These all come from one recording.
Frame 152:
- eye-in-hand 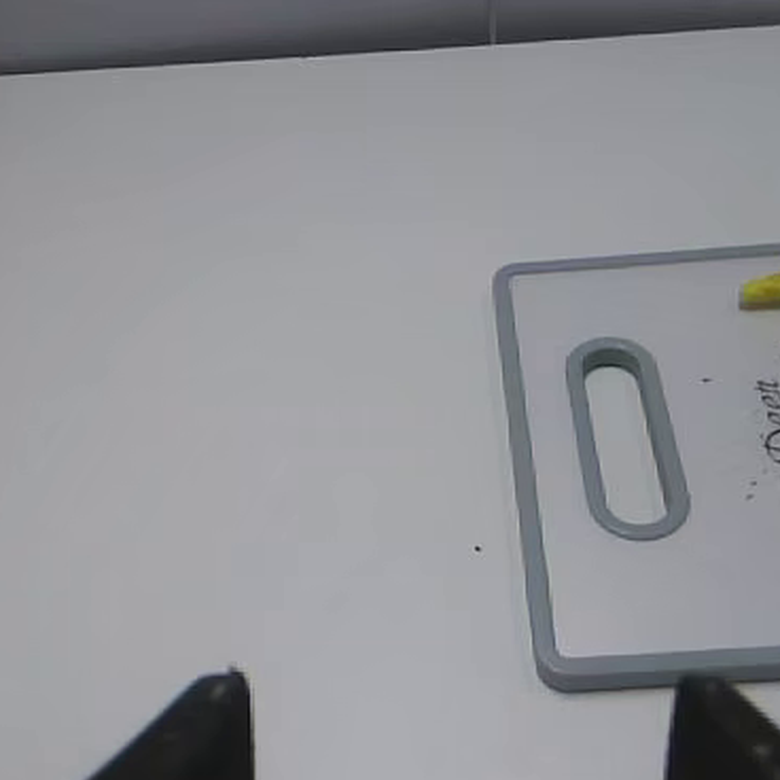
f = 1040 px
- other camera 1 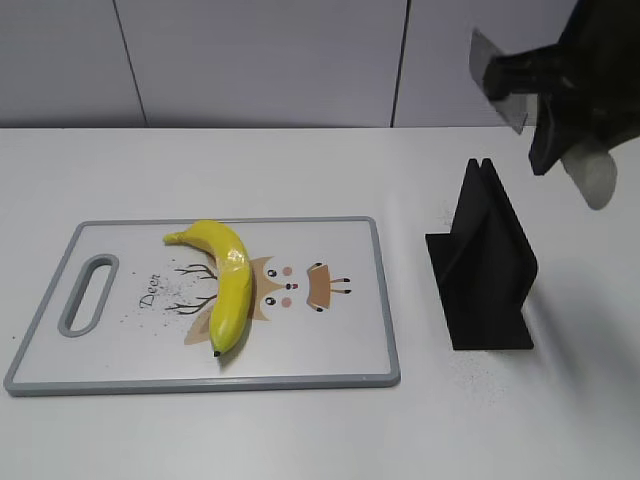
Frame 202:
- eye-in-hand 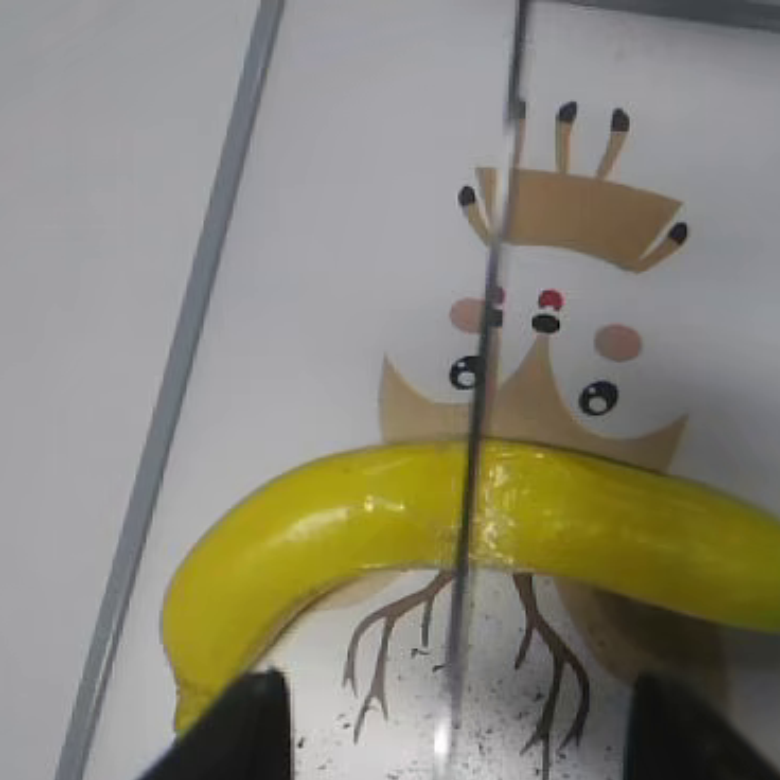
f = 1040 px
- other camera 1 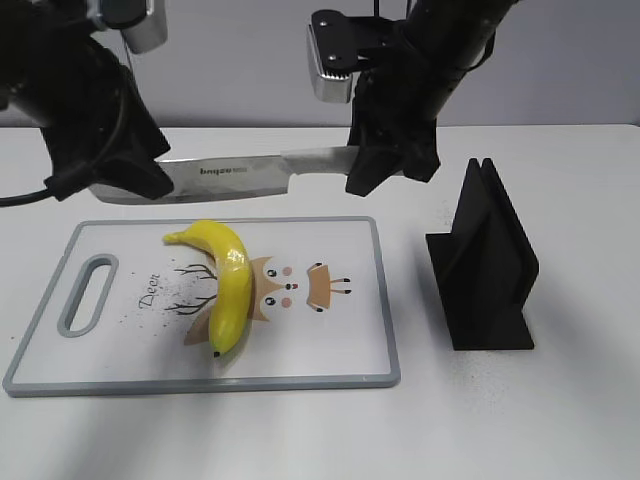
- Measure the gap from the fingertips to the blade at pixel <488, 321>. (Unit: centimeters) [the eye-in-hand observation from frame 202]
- It's 19.6 centimeters.
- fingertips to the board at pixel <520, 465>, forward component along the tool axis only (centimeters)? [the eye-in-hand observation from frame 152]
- That'd be 30.5 centimeters.
